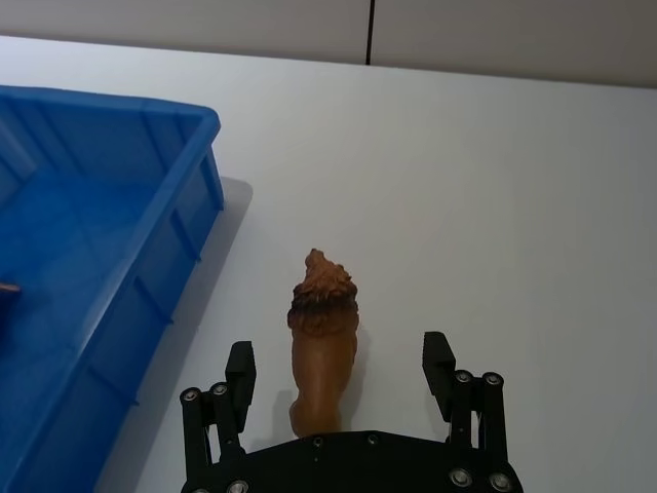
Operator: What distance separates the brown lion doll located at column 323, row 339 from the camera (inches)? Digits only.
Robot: 6.9
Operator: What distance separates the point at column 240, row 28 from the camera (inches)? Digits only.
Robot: 16.5
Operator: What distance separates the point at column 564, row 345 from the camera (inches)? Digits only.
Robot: 9.2
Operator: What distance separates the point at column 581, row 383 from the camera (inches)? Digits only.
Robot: 8.7
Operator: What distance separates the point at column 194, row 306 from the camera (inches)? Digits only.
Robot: 9.9
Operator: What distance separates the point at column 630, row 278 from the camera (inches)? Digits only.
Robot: 10.3
